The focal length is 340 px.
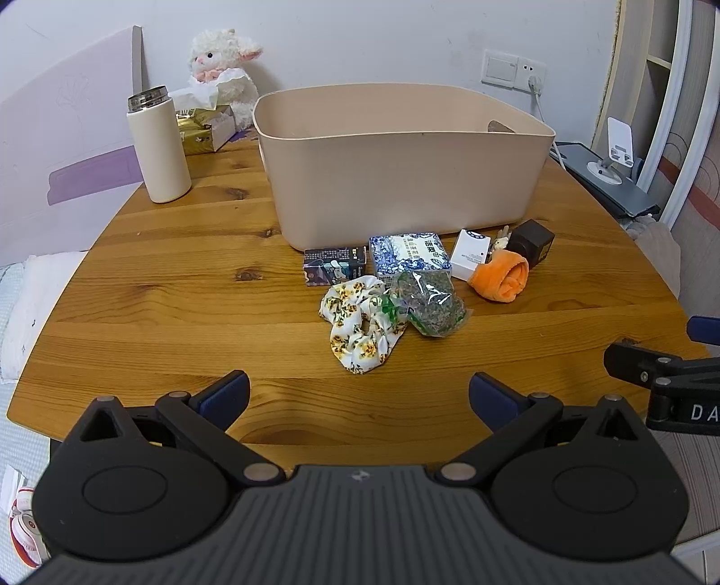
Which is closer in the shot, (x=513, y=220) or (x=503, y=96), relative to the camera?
(x=513, y=220)

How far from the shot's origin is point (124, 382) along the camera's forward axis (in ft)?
0.677

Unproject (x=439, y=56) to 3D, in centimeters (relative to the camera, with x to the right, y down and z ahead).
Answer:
(17.5, -52.7, 60.0)

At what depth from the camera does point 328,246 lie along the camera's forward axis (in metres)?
0.295

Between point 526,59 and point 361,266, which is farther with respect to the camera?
point 526,59

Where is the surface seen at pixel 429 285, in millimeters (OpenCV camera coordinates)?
(49, -5, 238)

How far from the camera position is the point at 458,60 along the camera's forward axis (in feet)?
1.987

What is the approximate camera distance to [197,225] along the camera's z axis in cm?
34.7

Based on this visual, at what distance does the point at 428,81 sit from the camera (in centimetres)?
64.6

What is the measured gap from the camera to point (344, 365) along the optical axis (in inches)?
8.80

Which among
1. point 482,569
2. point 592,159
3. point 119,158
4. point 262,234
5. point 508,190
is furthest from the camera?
point 592,159

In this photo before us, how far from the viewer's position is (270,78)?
616mm

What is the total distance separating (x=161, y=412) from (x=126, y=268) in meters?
0.298

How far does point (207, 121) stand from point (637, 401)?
0.676 meters

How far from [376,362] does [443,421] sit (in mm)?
58

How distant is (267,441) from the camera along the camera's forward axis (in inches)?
7.38

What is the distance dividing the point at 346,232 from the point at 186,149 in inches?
16.13

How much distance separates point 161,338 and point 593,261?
44.2cm

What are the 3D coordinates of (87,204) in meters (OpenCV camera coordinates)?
(-0.703, -0.227, 0.629)

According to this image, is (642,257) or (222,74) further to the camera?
(222,74)

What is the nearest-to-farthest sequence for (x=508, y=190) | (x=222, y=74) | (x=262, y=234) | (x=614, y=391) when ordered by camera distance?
(x=614, y=391), (x=508, y=190), (x=262, y=234), (x=222, y=74)

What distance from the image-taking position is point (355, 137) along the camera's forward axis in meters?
0.220

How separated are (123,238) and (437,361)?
1.251 ft
